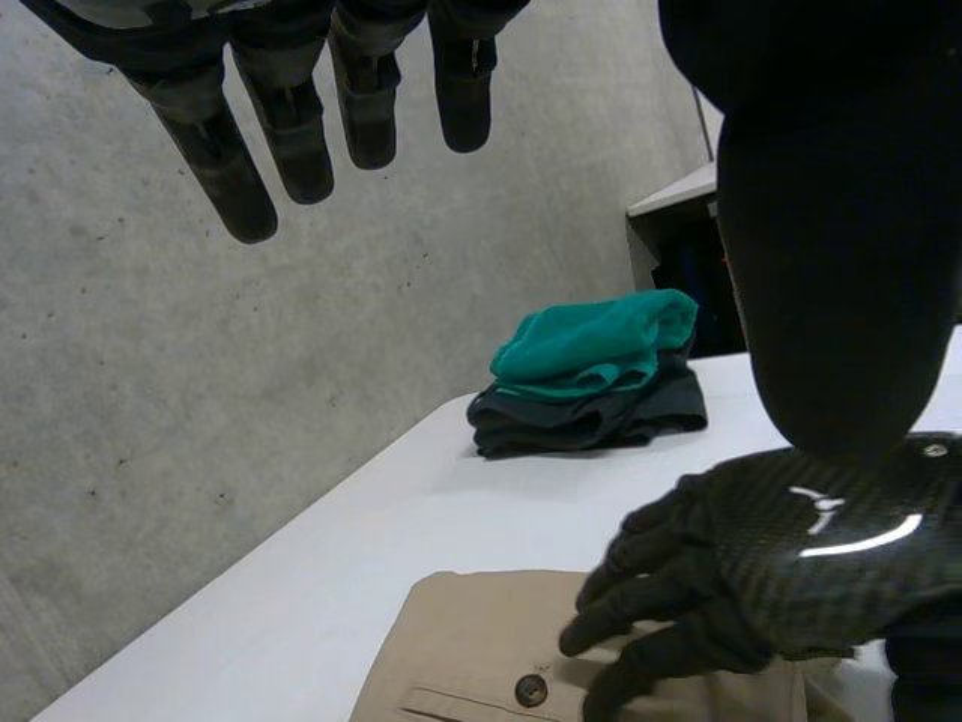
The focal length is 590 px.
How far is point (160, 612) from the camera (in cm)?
62.1
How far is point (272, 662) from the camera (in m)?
0.467
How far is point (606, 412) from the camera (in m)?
0.585
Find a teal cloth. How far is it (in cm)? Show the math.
Pixel: (568, 352)
Edges: (491, 365), (690, 331)
Span in pixels = sqrt((690 - 491)^2 + (365 - 331)^2) = 202 px
Real span: about 22.8 cm
Depth = focal length * real span / span in pixels = 590 * 22.8 / 202 = 66.6 cm
